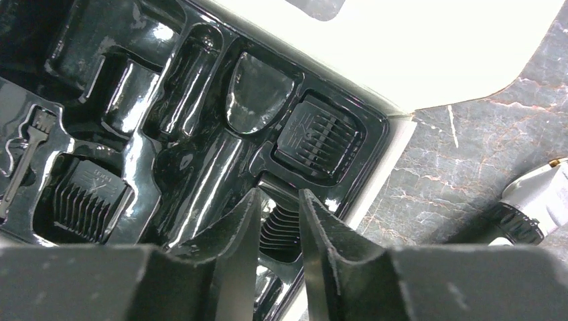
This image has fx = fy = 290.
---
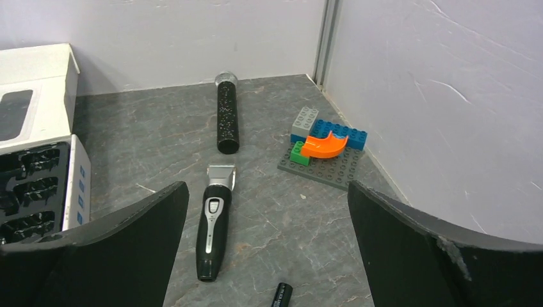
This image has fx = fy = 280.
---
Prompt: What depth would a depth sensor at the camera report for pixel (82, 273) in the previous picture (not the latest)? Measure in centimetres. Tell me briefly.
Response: Approximately 3.2 centimeters.

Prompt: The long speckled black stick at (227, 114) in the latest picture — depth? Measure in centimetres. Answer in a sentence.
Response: The long speckled black stick at (227, 114) in the latest picture sits about 51.9 centimeters away.

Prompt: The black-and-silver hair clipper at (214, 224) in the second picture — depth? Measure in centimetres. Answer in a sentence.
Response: I'd say 34.6 centimeters.

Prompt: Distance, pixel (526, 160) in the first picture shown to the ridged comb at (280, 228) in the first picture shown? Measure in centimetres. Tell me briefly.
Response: Estimated: 22.4 centimeters.

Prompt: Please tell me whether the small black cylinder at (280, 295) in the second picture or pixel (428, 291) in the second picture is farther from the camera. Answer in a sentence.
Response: The small black cylinder at (280, 295) in the second picture is farther.

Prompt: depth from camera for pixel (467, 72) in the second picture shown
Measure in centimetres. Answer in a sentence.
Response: That's 34.0 centimeters.

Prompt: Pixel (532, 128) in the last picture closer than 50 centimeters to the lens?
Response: yep

